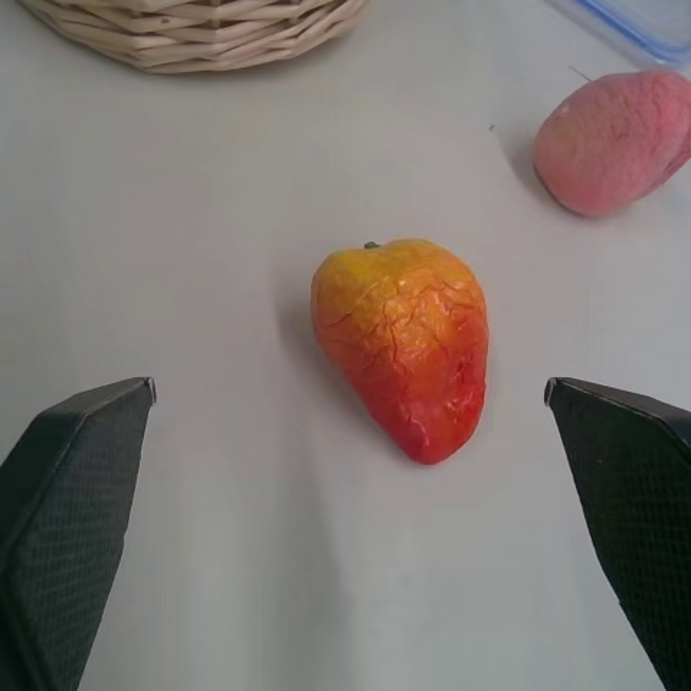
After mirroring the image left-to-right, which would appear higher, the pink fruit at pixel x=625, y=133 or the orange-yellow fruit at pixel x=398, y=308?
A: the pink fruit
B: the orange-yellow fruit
A

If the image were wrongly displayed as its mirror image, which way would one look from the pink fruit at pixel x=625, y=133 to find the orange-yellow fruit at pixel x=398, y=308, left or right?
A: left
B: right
B

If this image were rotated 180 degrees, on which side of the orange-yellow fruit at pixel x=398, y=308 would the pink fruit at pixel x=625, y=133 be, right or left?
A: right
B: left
B

